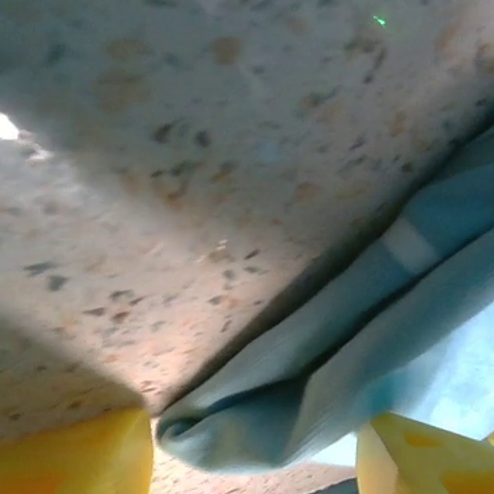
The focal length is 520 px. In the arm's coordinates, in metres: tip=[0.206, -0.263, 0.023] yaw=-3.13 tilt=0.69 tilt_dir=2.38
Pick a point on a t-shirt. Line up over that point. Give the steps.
T-shirt: pixel (222, 439)
Spot straight below the gripper: (253, 436)
Offset right in the picture ≈ -0.005 m
Offset up in the picture ≈ -0.005 m
Picture right, in the arm's axes = (cos(yaw), sin(yaw)) = (cos(-3.13), sin(-3.13)) = (-1.000, -0.012)
Picture up, in the arm's axes = (-sin(yaw), cos(yaw)) = (0.012, -1.000)
Move = offset right * picture right + offset up * picture up = -0.005 * (-1.000, -0.012) + (-0.005) * (0.012, -1.000) = (0.005, 0.005) m
Goal = tip + move = (0.206, -0.263) + (0.005, 0.005) = (0.211, -0.258) m
Distance to move = sqrt(0.005^2 + 0.005^2) = 0.007 m
Lined up before the move (within 0.02 m)? 0.007 < 0.02, so yes
